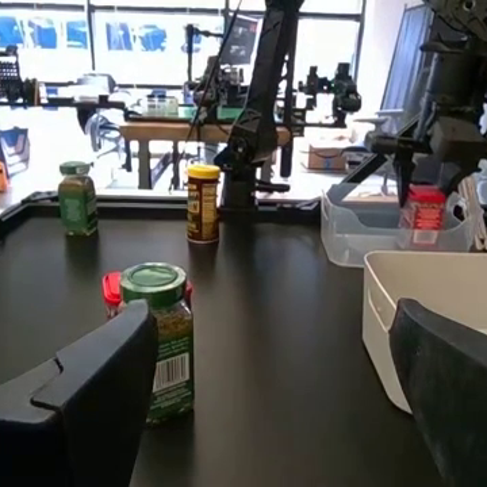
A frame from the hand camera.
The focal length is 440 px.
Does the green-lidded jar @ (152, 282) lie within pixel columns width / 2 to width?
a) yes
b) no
b

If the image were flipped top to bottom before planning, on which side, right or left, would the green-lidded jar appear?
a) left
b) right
a

